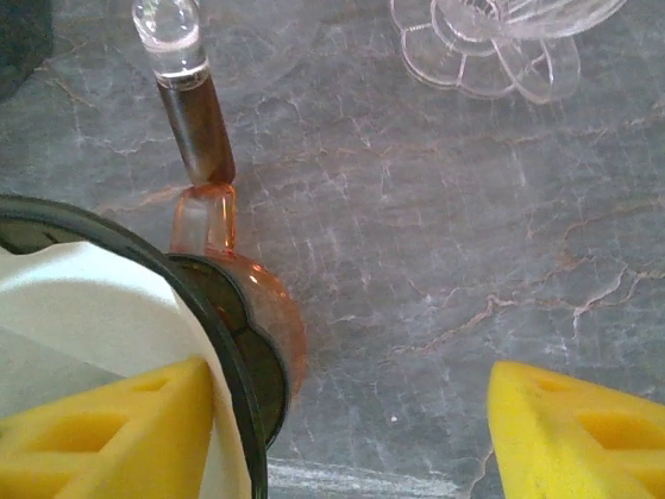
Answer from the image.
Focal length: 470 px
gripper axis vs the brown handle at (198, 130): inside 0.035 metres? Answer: no
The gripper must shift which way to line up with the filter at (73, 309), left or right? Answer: left
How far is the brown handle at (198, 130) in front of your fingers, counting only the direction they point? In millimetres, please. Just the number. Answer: 115
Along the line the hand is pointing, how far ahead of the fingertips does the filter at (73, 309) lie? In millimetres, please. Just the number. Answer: 9
